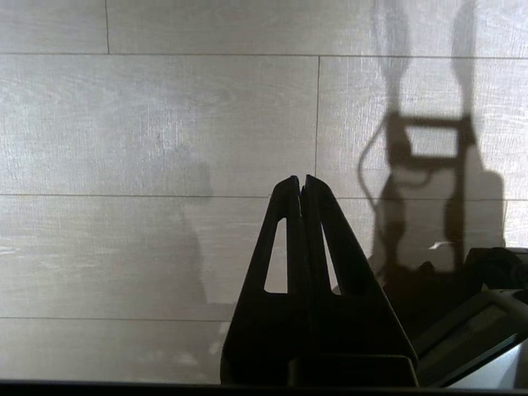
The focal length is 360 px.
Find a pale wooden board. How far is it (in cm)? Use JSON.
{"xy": [42, 124], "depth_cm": 50.3}
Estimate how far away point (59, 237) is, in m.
0.53
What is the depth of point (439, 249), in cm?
53.2
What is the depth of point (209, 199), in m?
0.52
